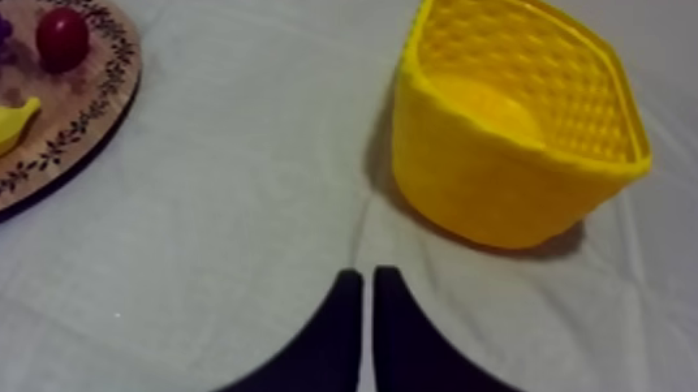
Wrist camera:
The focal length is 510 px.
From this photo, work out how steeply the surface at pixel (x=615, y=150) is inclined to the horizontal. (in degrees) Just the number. 80
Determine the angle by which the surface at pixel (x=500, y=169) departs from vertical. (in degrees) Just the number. 7
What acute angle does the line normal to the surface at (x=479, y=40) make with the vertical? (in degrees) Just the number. 85
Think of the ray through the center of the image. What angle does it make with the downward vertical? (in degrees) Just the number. 41
